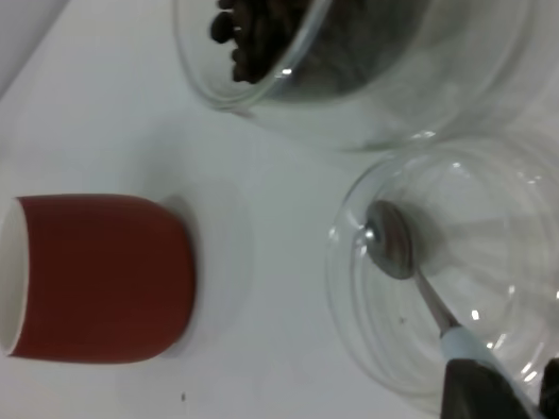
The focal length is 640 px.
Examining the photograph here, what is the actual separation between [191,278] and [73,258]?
0.211 ft

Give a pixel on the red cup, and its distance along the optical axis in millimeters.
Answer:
[101,278], 310 millimeters

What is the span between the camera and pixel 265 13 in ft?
0.593

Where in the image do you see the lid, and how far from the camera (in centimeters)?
(351,286), 24.1 centimeters

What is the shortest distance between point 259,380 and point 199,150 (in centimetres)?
13.0

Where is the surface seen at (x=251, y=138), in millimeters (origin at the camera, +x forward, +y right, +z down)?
(307, -13, -34)

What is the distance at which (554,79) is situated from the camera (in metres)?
0.181

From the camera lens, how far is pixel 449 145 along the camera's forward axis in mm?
208

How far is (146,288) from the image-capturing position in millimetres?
324

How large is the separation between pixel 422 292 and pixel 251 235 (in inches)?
4.26

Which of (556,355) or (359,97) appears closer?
(556,355)

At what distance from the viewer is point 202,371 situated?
0.329 metres

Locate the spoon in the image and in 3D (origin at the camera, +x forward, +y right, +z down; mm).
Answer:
(394, 242), at (216, 38, 11)

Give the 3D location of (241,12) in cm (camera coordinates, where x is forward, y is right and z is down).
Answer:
(18.7, -1.1, -5.6)

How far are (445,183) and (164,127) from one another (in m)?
0.222

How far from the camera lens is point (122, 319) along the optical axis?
0.319m

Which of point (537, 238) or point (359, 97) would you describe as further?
point (359, 97)

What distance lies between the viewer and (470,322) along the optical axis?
0.197 meters

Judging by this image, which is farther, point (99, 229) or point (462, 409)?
point (99, 229)

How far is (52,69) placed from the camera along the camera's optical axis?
59.9 centimetres
